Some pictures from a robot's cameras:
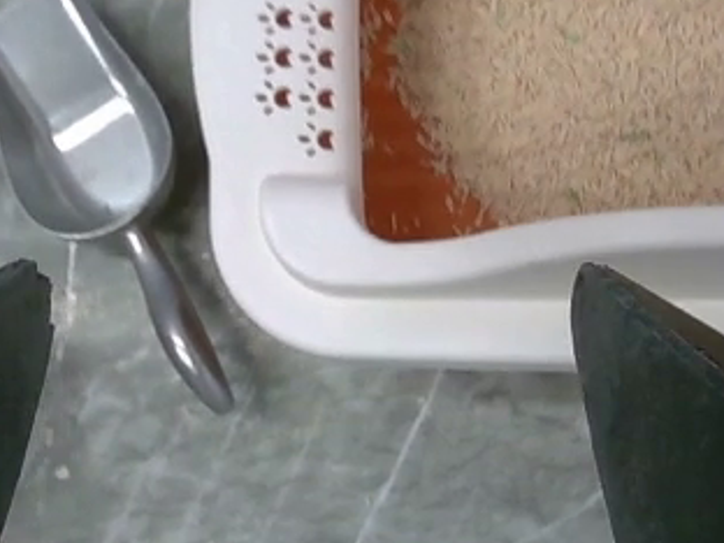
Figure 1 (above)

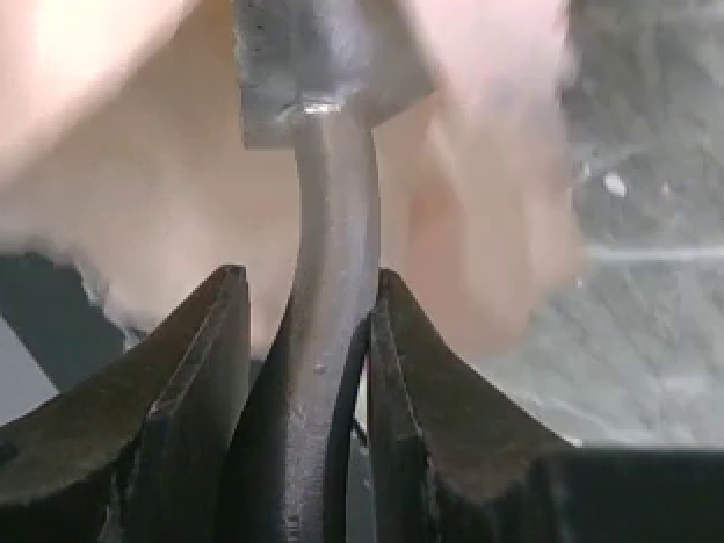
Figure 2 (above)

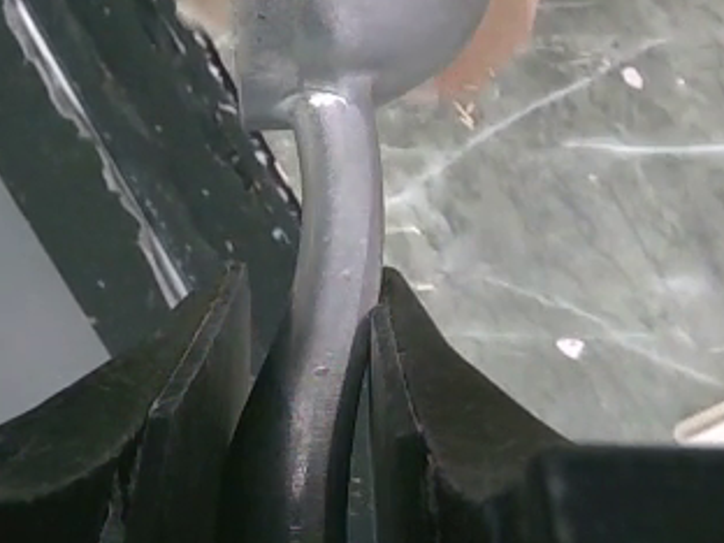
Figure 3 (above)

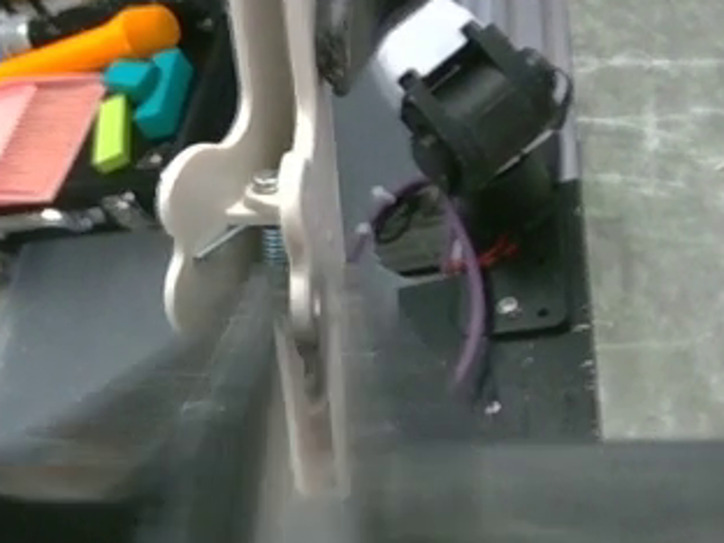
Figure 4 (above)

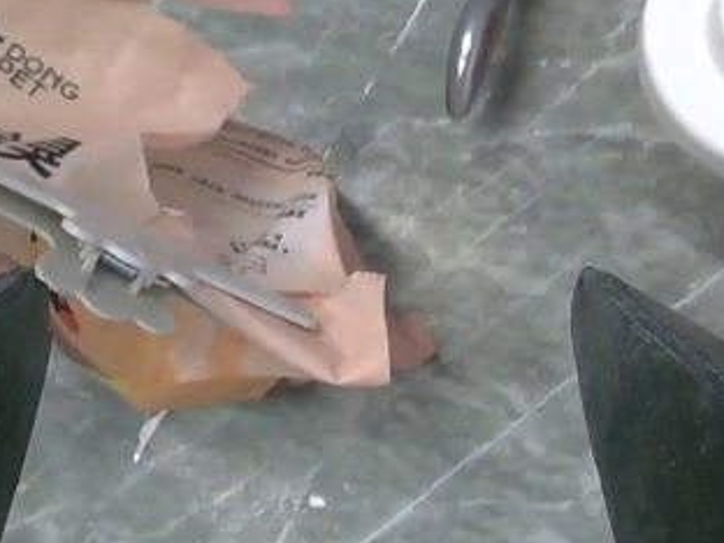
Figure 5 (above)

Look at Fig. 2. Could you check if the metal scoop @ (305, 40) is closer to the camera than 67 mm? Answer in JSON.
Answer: {"estimate": false}
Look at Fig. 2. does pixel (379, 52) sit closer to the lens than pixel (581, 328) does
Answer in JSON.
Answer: {"estimate": true}
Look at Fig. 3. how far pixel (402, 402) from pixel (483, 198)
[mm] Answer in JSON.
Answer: {"estimate_mm": 254}
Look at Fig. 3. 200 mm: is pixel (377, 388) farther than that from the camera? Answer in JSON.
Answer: {"estimate": false}
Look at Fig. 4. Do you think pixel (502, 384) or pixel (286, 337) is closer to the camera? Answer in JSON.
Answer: {"estimate": "pixel (286, 337)"}
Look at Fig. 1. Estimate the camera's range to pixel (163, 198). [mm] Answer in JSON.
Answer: {"estimate_mm": 422}
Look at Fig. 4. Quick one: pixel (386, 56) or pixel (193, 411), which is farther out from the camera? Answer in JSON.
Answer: {"estimate": "pixel (386, 56)"}
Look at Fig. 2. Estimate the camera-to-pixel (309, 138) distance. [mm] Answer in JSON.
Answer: {"estimate_mm": 127}
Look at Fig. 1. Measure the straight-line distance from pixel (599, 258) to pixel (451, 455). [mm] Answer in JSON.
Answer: {"estimate_mm": 175}
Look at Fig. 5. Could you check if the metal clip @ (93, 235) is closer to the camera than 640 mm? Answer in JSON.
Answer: {"estimate": true}
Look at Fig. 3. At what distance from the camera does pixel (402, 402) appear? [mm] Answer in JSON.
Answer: {"estimate_mm": 91}
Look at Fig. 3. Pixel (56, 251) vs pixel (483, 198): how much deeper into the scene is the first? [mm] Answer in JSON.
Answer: {"estimate_mm": 59}
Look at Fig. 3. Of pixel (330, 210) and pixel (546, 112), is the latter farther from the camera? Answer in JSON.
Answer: {"estimate": true}
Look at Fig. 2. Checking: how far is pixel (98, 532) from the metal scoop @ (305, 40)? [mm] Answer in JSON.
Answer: {"estimate_mm": 77}
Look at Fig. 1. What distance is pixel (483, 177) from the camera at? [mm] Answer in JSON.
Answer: {"estimate_mm": 418}
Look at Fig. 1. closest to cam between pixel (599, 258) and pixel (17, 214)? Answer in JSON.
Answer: {"estimate": "pixel (599, 258)"}
